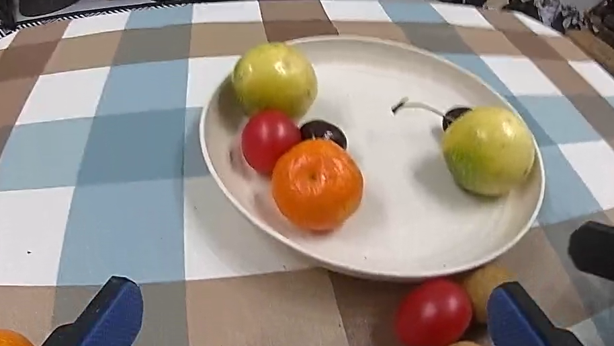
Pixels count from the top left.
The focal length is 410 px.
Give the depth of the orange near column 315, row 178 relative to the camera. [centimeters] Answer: 20.1 cm
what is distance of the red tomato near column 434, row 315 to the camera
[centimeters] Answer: 16.3 cm
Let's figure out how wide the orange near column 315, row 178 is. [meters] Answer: 0.045 m
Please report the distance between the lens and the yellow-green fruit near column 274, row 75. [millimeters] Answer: 241 mm
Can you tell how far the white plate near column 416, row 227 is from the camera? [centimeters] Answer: 22.8 cm
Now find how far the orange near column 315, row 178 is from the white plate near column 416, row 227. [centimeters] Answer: 7.0 cm
